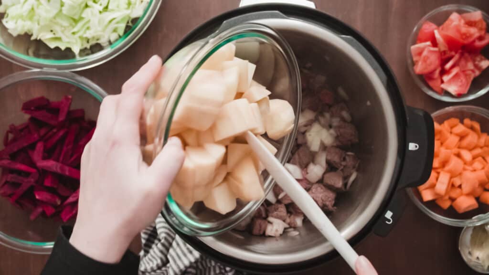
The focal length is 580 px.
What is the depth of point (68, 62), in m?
0.703
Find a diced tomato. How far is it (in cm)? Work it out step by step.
Location: (456, 84)
Endpoints: (442, 88), (467, 80)
Size in the image = √((467 − 442)² + (88 − 80)²) = 26 px
Physical size ≈ 3.3 cm
Depth = focal length × physical size ÷ size in the image = 580 × 3.3 ÷ 26 = 73.6 cm
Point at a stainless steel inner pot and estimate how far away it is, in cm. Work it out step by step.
Location: (367, 150)
Endpoints: (301, 261), (358, 52)
Size in the image = √((358 − 301)² + (261 − 52)²) = 217 px
Physical size ≈ 22.6 cm
Depth = focal length × physical size ÷ size in the image = 580 × 22.6 ÷ 217 = 60.4 cm
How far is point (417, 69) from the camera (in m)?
0.713
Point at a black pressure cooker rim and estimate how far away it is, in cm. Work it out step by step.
Location: (389, 90)
Endpoints: (300, 270), (313, 10)
Size in the image = √((313 − 300)² + (270 − 10)²) = 260 px
Physical size ≈ 26.7 cm
Depth = focal length × physical size ÷ size in the image = 580 × 26.7 ÷ 260 = 59.6 cm
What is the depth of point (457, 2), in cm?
74.4
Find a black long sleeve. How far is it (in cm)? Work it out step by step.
Location: (84, 262)
Endpoints: (51, 256), (138, 269)
Size in the image = √((138 − 51)² + (269 − 256)²) = 88 px
Physical size ≈ 7.8 cm
Depth = focal length × physical size ÷ size in the image = 580 × 7.8 ÷ 88 = 51.4 cm
